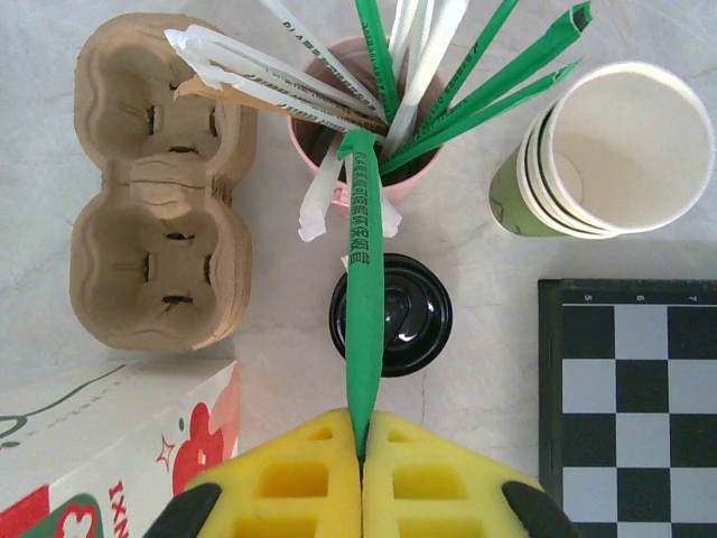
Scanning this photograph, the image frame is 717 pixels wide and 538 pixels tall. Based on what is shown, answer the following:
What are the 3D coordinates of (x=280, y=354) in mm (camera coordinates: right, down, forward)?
(-60, 69, 362)

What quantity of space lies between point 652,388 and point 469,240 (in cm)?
17.4

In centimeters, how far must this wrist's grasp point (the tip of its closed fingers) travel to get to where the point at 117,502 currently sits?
13.5

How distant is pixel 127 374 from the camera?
11.39 inches

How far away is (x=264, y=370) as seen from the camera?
0.361 m

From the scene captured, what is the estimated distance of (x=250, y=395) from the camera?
0.360 m

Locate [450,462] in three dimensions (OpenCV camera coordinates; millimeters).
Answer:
(16, 31, 70)

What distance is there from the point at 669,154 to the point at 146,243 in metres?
0.332

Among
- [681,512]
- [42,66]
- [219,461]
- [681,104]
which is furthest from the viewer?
[42,66]

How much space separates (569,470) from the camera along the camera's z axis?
0.322m

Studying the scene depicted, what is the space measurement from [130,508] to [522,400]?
0.972 feet

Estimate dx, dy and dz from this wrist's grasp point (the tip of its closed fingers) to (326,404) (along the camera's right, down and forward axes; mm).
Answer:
(-23, 75, 269)

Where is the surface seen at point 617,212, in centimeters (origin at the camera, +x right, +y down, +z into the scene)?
(16.0, -3.5, 26.4)

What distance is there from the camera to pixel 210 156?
308 millimetres

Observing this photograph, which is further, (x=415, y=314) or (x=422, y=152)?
(x=415, y=314)

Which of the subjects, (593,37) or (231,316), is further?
(593,37)

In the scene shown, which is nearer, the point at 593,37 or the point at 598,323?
the point at 598,323

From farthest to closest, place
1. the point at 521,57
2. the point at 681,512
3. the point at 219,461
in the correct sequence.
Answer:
the point at 681,512 > the point at 219,461 > the point at 521,57

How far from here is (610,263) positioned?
0.369 meters

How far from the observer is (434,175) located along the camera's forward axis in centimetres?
36.9

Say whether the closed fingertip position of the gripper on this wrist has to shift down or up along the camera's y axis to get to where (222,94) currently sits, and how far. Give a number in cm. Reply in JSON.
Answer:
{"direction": "up", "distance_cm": 11.6}

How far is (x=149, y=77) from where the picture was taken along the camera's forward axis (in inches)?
12.22

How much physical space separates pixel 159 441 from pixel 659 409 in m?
0.341

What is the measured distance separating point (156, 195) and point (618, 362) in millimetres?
347

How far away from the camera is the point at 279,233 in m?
0.366

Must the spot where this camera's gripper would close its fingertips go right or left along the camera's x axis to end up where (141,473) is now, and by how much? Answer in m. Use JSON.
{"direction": "left", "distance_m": 0.095}

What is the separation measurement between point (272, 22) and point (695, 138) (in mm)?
319
